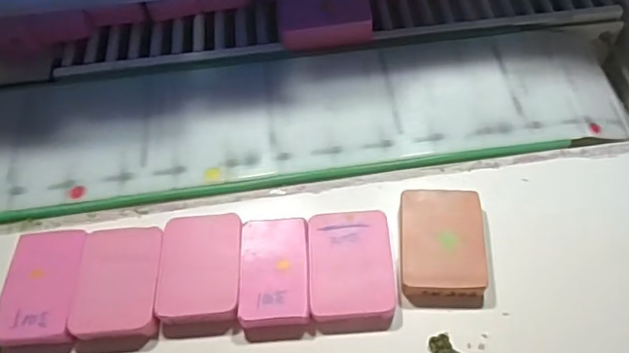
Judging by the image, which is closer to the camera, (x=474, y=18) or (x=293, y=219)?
(x=293, y=219)

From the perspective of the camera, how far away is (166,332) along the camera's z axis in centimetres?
36.4

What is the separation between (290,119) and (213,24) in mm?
135

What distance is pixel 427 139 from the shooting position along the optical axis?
415mm

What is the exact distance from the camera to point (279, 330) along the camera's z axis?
0.357m

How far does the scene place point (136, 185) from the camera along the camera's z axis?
41.3 centimetres

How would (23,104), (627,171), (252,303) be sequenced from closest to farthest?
(252,303) < (627,171) < (23,104)

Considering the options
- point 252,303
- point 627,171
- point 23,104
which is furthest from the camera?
point 23,104

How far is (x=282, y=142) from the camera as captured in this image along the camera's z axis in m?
0.424

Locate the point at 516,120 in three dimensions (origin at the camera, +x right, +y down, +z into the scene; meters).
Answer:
(0.155, -0.043, 0.416)

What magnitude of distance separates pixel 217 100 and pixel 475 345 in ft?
0.862

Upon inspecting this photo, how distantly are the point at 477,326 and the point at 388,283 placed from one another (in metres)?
0.062

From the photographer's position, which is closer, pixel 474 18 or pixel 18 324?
pixel 18 324

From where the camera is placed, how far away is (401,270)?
1.181 feet

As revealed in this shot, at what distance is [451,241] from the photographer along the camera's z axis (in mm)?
366

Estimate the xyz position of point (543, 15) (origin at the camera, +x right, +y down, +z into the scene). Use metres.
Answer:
(0.206, -0.145, 0.483)

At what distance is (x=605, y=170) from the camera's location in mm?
404

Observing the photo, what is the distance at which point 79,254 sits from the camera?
1.254 feet

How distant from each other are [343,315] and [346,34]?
24.3cm

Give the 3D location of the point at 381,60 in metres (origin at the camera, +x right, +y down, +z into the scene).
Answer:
(0.056, -0.097, 0.460)

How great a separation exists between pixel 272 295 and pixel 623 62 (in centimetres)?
36.5

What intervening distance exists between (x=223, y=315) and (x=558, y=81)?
314 millimetres

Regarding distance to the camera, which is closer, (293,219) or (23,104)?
(293,219)
